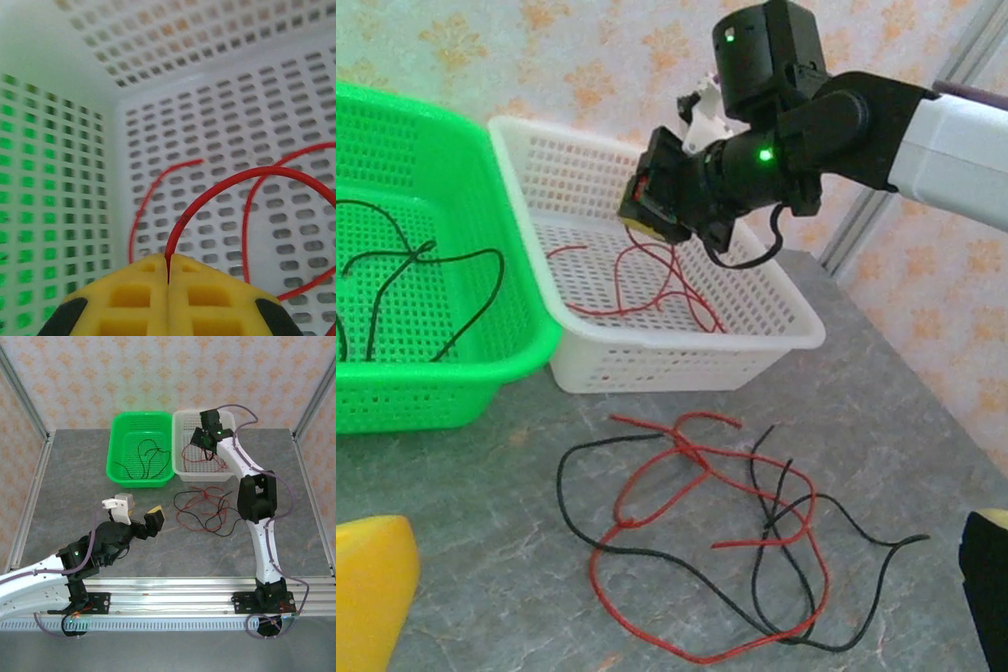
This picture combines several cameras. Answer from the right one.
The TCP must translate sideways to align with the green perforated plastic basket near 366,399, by 187 millimeters to the left.
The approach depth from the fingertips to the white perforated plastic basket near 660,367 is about 329 millimeters.
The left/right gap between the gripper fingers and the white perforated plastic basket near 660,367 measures 23 millimeters to the left.
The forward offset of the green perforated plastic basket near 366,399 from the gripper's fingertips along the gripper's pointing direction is 199 millimeters.
